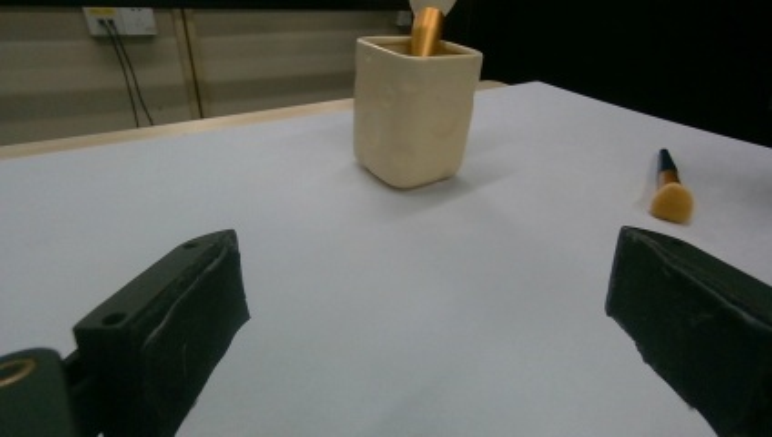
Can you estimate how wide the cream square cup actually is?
About 0.099 m
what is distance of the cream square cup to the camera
About 0.284 m
